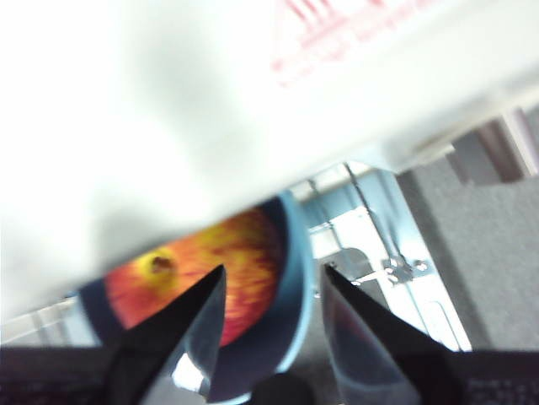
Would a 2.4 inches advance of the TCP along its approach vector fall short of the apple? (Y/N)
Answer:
N.
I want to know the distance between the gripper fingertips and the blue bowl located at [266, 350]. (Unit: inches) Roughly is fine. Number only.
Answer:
2
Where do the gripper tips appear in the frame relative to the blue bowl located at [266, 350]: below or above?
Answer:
Above.
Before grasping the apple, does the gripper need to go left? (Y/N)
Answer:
Y.
